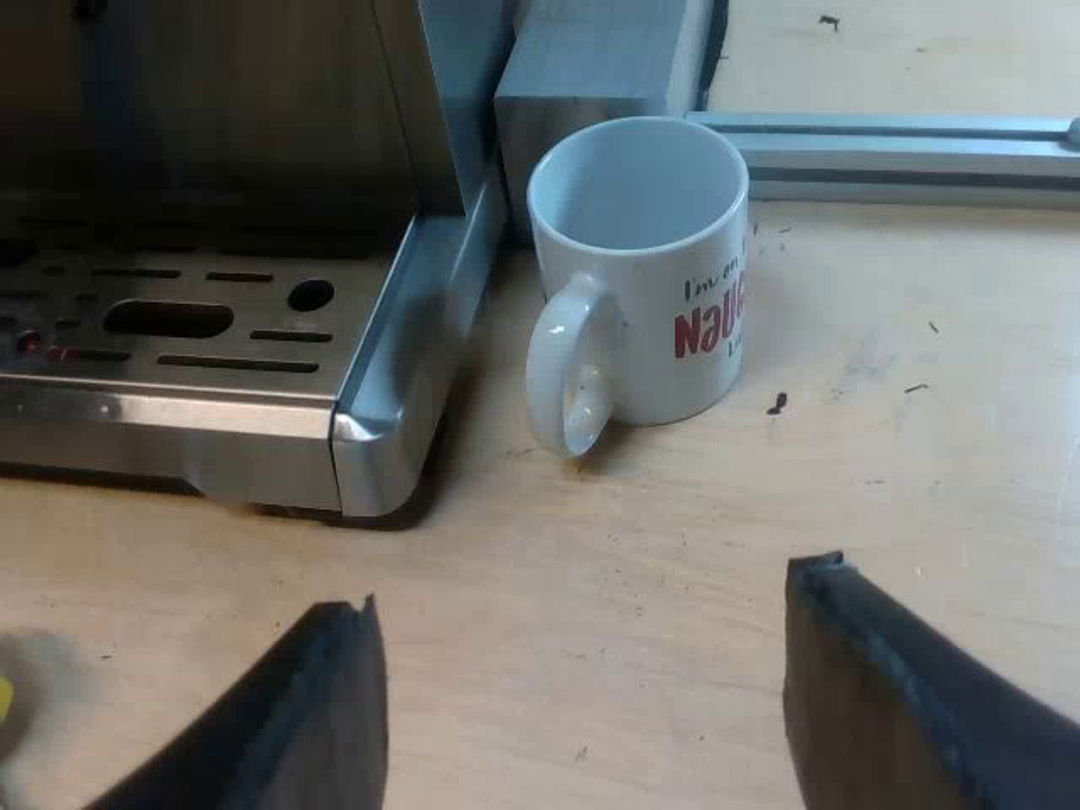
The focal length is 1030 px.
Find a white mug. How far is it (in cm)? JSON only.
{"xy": [652, 269], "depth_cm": 36.0}
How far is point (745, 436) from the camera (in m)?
0.42
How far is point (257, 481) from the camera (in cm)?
39.4
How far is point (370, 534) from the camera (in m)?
0.41
